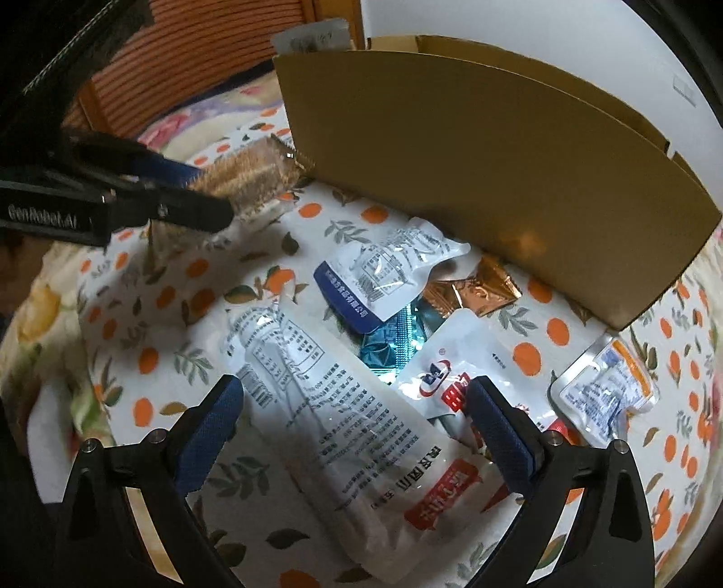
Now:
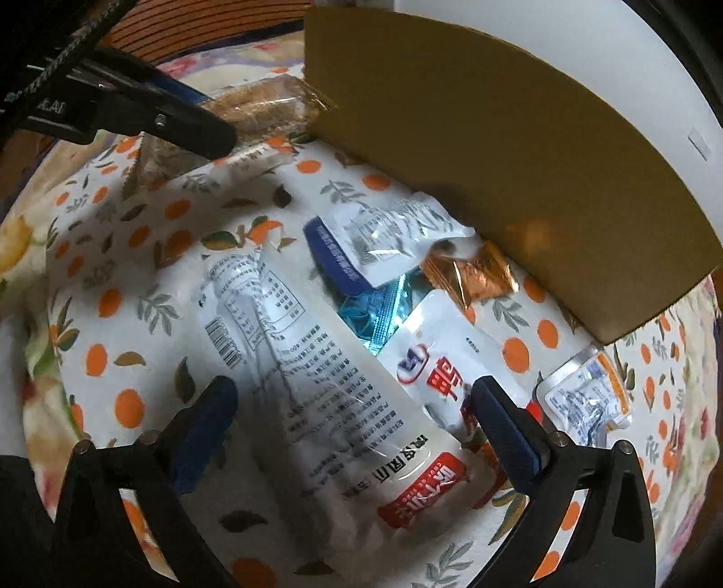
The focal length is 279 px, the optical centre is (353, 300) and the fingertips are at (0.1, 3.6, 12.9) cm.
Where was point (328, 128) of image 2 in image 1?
[319, 172]
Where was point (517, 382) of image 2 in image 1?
[530, 385]
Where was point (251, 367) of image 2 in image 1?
[282, 404]
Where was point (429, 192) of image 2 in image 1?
[424, 216]
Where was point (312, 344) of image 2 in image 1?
[333, 380]
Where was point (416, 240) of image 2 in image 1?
[417, 268]
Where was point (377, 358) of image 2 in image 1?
[391, 385]
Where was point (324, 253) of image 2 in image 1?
[335, 295]
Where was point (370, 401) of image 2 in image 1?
[388, 423]
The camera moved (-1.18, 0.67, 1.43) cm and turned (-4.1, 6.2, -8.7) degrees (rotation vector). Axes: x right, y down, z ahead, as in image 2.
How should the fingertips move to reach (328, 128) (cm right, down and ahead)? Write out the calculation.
Match in image 1: (319, 172)
Lens distortion: too large to triangulate
Depth by eye ≈ 19.9 cm
Right of the camera ≈ -2.1 cm
Down from the camera ≈ -14.2 cm
Offset = (right, down, depth) - fingertips = (-2.1, -14.2, 19.9) - (0.1, 3.6, 12.9) = (-2.2, -17.8, 7.0) cm
Between the fingers? no
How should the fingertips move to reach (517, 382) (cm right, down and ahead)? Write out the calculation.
Match in image 1: (530, 385)
Lens distortion: significant, but it mostly cancels in the depth
With the camera's turn undone = (530, 385) rotated by (4.1, -6.2, 8.7) degrees = (475, 381)
Shift in x = 475 - 517 = -42 px
Pixels from centre = 475 - 353 = 122 px
Depth = (focal length · move right - pixels from centre · move ahead) / shift = (279 · (-1.18) - 122 · 1.43) / (-42) = (-329.22 - 174.46) / (-42) = -503.68 / (-42) = 12.0 cm
Right of the camera ≈ 8.4 cm
Down from the camera ≈ 4.2 cm
Offset = (right, down, depth) - fingertips = (8.4, 4.2, 12.0) - (0.1, 3.6, 12.9) = (8.3, 0.6, -0.9) cm
Between the fingers? no
